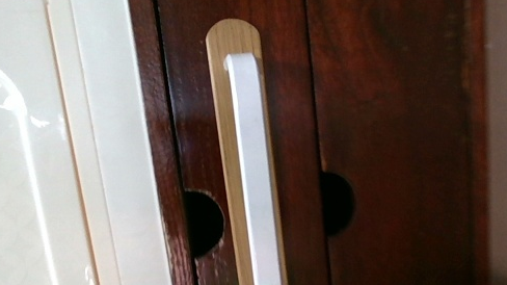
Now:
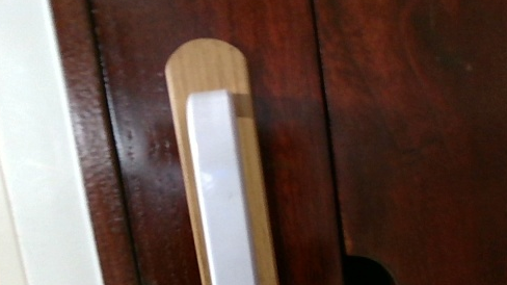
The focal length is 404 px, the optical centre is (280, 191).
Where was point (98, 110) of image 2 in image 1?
[157, 64]
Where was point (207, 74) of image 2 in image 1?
[234, 43]
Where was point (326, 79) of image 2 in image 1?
[312, 51]
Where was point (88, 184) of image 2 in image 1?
[149, 115]
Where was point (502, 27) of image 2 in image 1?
[427, 22]
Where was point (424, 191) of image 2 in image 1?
[374, 130]
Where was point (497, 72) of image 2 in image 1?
[423, 52]
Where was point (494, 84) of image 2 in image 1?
[421, 60]
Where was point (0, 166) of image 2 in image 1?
[87, 101]
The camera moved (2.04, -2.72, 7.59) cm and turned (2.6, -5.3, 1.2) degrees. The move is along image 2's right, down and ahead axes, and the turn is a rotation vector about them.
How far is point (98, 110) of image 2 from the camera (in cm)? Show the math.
Same point in image 1: (157, 64)
Lens distortion: small
Without the rotation = (157, 64) rotated by (-2.6, 5.3, -1.2) degrees = (196, 89)
Shift in x = 196 − 98 = 98 px
Pixels from centre = 196 − 280 = -84 px
Depth = (focal length × move right − pixels from centre × move ahead) / shift = (404 × 2.04 − (-84) × 7.59) / 98 = (824.16 − (-637.56)) / 98 = 1461.72 / 98 = 14.9 cm
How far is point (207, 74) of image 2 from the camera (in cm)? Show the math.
Same point in image 1: (234, 43)
Lens distortion: small
Without the rotation = (234, 43) rotated by (-2.6, 5.3, -1.2) degrees = (269, 65)
Shift in x = 269 − 207 = 62 px
Pixels from centre = 269 − 280 = -11 px
Depth = (focal length × move right − pixels from centre × move ahead) / shift = (404 × 2.04 − (-11) × 7.59) / 62 = (824.16 − (-83.49)) / 62 = 907.65 / 62 = 14.6 cm
